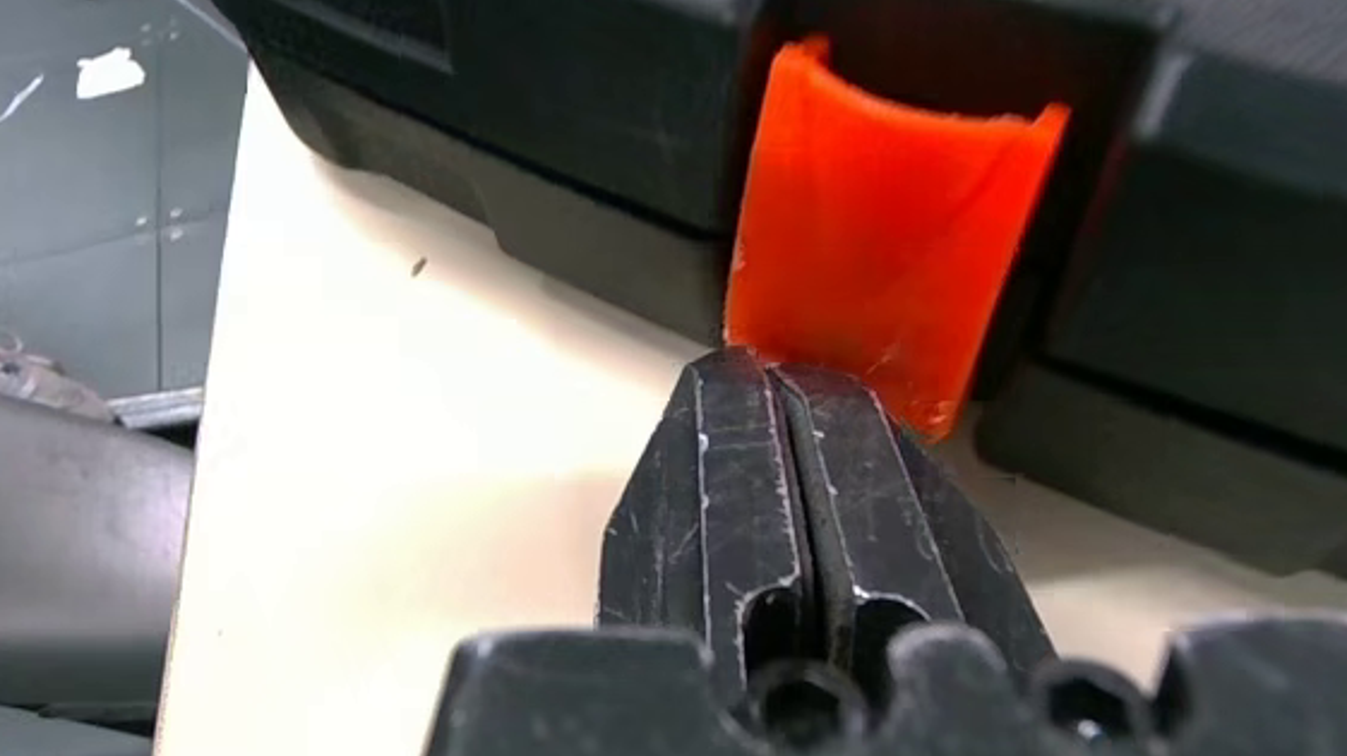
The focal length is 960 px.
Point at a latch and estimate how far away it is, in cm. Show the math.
Position in the image: (891, 243)
Edge pixels: (744, 188), (1006, 275)
Span in pixels = sqrt((1006 - 744)^2 + (275 - 188)^2) = 276 px
True span ≈ 2.6 cm
Distance = focal length * true span / span in pixels = 960 * 2.6 / 276 = 9.0 cm
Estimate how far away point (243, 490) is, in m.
0.125
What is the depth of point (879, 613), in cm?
6.0
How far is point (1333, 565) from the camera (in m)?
0.106
